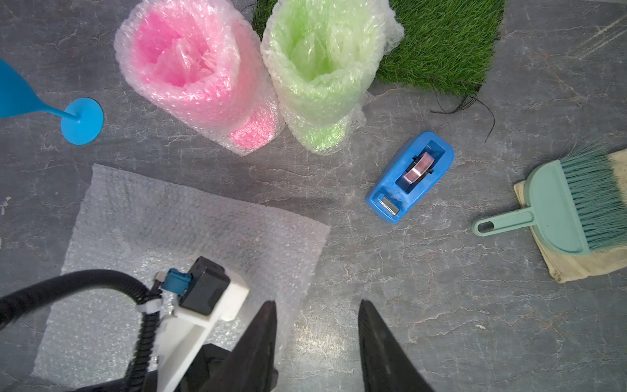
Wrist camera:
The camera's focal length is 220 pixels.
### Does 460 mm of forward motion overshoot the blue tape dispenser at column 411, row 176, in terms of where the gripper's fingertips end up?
yes

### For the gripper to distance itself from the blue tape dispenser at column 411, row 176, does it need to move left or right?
left

